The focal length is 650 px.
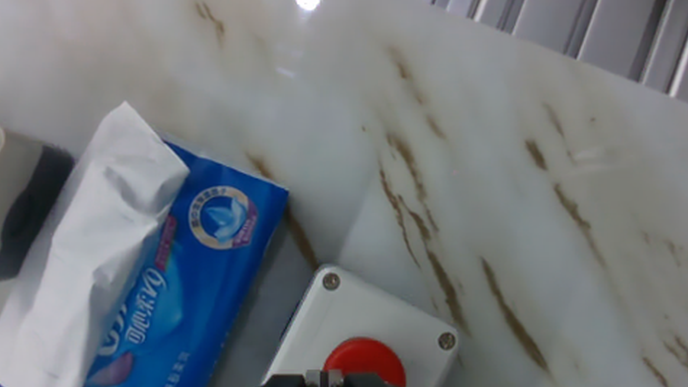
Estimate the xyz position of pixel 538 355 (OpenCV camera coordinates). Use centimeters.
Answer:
(10.8, 9.0, 36.4)

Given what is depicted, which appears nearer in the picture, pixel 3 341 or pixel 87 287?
pixel 87 287

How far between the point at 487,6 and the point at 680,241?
17.2 cm

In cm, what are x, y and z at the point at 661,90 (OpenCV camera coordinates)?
(18.2, -5.9, 38.1)

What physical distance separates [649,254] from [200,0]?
28.8 cm

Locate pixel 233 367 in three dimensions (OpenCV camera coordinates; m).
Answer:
(-0.059, 0.094, 0.352)

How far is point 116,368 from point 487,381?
7.68 inches

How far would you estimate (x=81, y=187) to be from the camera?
0.296 meters

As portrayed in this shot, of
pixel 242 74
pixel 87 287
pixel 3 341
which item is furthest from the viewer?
pixel 242 74

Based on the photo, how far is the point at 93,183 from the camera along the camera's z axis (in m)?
0.294

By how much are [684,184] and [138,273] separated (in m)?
0.300

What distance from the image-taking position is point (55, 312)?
0.287 meters

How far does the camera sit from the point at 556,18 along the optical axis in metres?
0.379

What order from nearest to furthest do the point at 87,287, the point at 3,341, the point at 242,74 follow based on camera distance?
1. the point at 87,287
2. the point at 3,341
3. the point at 242,74

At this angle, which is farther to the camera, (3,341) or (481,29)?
(481,29)

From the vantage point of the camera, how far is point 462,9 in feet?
1.232

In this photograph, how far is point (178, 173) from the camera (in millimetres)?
297

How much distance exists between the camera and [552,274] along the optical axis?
1.204ft

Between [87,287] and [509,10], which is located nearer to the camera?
[87,287]

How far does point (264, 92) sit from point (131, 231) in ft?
0.378

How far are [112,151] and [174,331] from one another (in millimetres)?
88

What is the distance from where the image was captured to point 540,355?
1.194 ft

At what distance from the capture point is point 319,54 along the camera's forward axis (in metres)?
0.365
